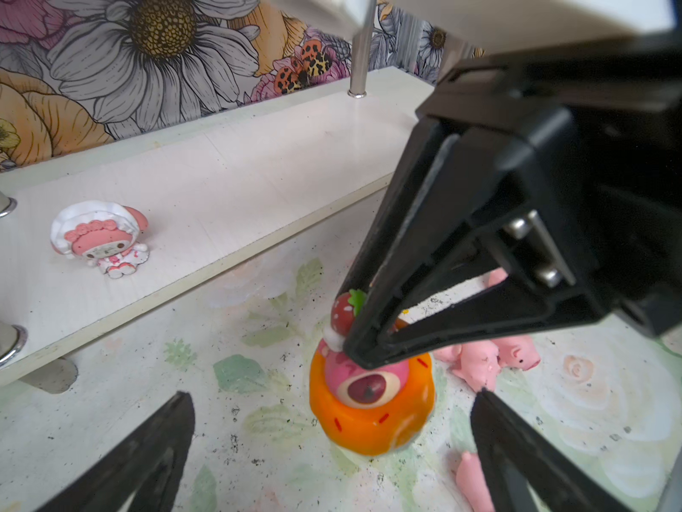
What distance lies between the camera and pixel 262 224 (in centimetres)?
27.9

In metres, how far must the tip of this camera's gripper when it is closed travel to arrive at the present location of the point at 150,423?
0.052

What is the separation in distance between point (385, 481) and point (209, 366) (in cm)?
17.0

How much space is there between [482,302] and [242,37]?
61.5 centimetres

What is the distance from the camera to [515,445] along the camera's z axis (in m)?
0.078

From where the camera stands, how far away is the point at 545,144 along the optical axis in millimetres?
63

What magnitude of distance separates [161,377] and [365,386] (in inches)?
8.86

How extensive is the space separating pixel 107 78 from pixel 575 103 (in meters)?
0.608

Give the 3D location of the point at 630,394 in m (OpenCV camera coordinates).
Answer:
(0.263, 0.117, 0.272)

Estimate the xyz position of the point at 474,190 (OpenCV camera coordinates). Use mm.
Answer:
(32, -15, 69)

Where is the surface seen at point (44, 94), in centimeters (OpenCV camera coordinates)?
(-43.6, -22.2, 40.4)

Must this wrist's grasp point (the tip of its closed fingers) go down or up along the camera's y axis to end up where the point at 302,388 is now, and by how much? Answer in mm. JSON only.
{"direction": "down", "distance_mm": 61}

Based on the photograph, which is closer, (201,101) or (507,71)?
(507,71)

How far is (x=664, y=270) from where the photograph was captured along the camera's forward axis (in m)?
0.069

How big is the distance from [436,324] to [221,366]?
0.744ft

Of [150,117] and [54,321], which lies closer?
[54,321]

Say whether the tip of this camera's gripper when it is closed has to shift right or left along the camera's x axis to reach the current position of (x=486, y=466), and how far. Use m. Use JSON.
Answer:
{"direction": "right", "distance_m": 0.048}

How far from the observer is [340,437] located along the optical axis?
11.6 cm

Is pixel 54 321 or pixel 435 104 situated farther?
pixel 54 321

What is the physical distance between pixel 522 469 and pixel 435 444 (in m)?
0.188

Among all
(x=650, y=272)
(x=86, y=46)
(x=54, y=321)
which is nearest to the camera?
(x=650, y=272)

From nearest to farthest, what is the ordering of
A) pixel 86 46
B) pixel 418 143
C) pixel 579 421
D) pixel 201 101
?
pixel 418 143 → pixel 579 421 → pixel 86 46 → pixel 201 101

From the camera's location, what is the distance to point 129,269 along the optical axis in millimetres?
233

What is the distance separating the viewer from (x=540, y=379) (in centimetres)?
27.5

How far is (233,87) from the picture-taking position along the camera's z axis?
0.561 m

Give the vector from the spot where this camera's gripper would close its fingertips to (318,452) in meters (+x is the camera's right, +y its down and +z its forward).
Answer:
(-0.015, 0.096, 0.134)

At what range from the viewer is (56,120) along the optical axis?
430 millimetres
